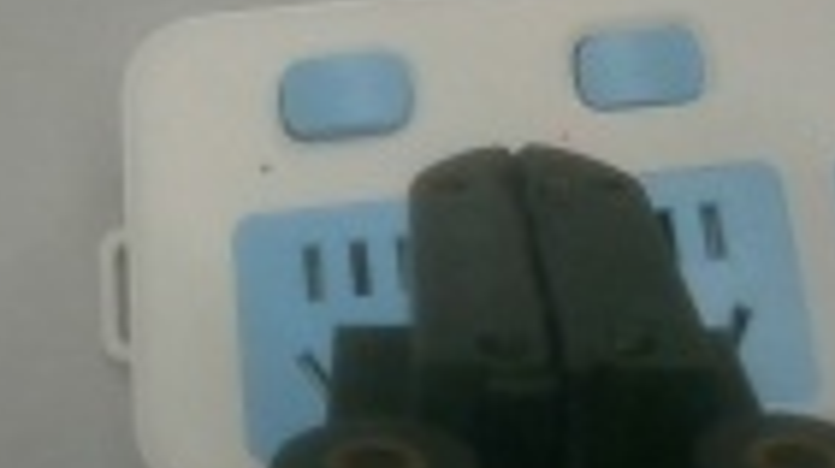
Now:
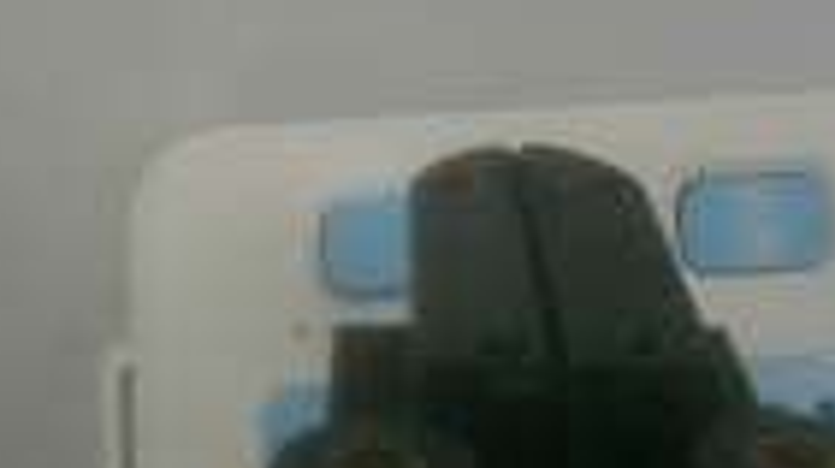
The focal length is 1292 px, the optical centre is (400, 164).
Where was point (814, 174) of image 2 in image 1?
[685, 26]
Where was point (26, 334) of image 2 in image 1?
[34, 228]
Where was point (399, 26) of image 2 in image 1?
out of view
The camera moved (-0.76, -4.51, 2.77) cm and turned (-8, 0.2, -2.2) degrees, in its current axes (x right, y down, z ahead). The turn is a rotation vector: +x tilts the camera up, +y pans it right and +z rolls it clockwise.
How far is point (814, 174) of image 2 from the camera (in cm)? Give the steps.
Match in image 1: (685, 26)
Lens distortion: small
Corrected for the turn = (685, 26) rotated by (8, -0.2, 2.2) degrees = (696, -149)
Disparity in y = -149 - 174 = -323 px
Pixels from centre = -149 - 164 = -313 px
Depth = (focal length * move down - pixels from centre * move ahead) / disparity = (1292 * (-4.51) - (-313) * 2.77) / (-323) = (-5826.92 - (-867.01)) / (-323) = -4959.91 / (-323) = 15.4 cm
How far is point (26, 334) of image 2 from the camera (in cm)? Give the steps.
Match in image 1: (34, 228)
Lens distortion: small
Corrected for the turn = (34, 228) rotated by (8, -0.2, 2.2) degrees = (29, 33)
Disparity in y = 33 - 334 = -301 px
Pixels from centre = 33 - 164 = -131 px
Depth = (focal length * move down - pixels from centre * move ahead) / disparity = (1292 * (-4.51) - (-131) * 2.77) / (-301) = (-5826.92 - (-362.87)) / (-301) = -5464.05 / (-301) = 18.2 cm
